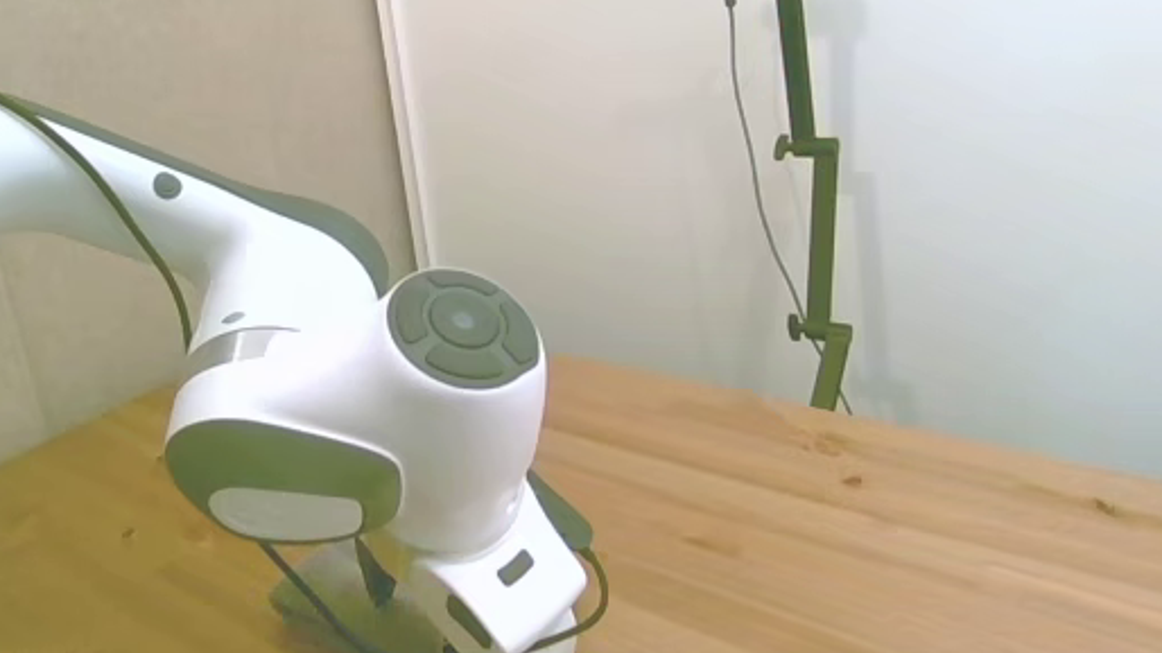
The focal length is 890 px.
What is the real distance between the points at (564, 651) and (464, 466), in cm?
15.4
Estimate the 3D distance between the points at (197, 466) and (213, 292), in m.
0.096
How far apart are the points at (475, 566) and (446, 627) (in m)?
0.093
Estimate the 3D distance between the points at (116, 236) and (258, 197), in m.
0.074
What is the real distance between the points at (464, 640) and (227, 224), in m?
0.274
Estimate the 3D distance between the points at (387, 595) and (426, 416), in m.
0.318
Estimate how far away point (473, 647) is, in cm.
50.3
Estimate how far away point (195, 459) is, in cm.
38.7
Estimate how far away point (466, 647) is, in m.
0.511
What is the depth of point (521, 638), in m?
0.442
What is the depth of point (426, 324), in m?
0.381
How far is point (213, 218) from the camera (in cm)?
45.7
